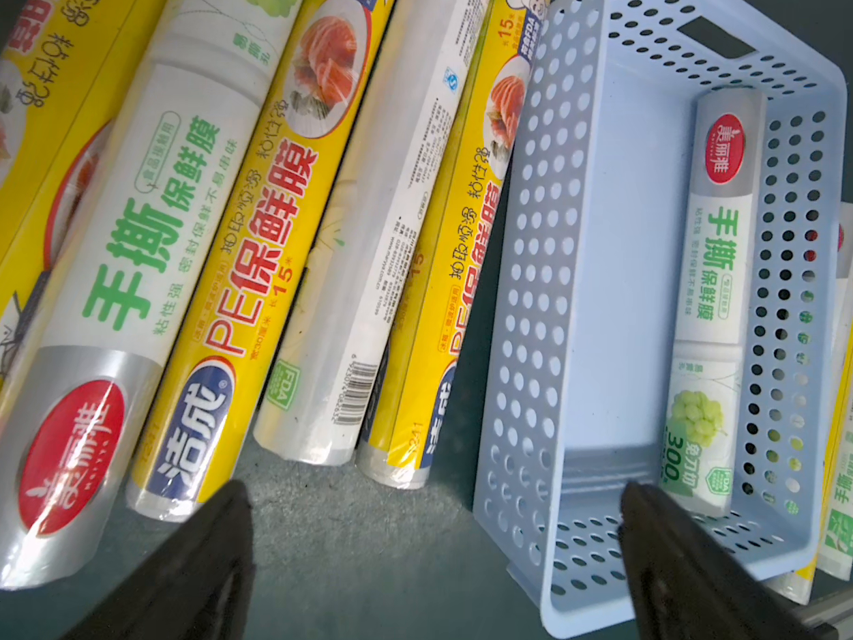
| remaining stroke from the fingertips to the basket at (620, 78) | 30.5 centimeters. |
| the basket at (620, 78) horizontal offset from tool tip | Right: 13.5 centimeters. |
